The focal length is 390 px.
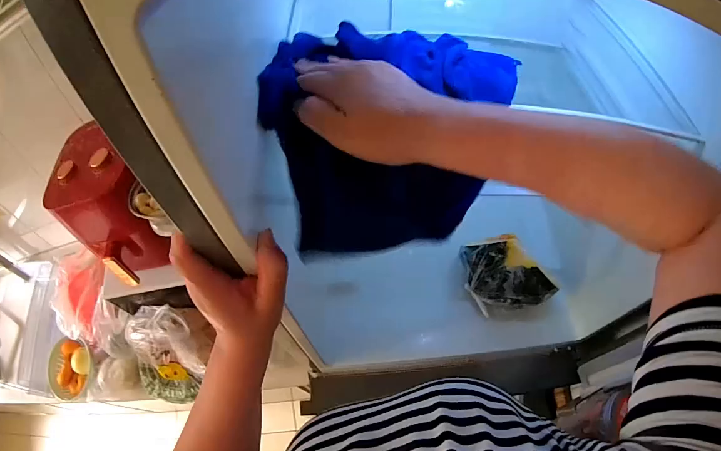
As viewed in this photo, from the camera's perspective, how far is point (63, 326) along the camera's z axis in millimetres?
876

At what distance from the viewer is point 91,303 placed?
90.3 cm

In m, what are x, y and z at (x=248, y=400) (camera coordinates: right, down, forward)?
(-0.102, 0.151, 0.305)

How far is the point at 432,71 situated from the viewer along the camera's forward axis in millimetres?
310

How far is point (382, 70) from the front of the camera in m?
0.252

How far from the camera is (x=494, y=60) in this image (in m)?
0.335

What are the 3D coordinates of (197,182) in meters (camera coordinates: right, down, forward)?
(-0.085, -0.025, 0.188)

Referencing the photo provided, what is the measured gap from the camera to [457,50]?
32.3 centimetres

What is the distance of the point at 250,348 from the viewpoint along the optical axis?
0.951 feet

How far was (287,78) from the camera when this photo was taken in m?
0.269

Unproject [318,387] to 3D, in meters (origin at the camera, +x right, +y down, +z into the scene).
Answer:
(-0.075, 0.279, 0.621)

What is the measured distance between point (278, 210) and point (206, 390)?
18.5cm

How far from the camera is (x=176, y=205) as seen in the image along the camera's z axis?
0.673 feet
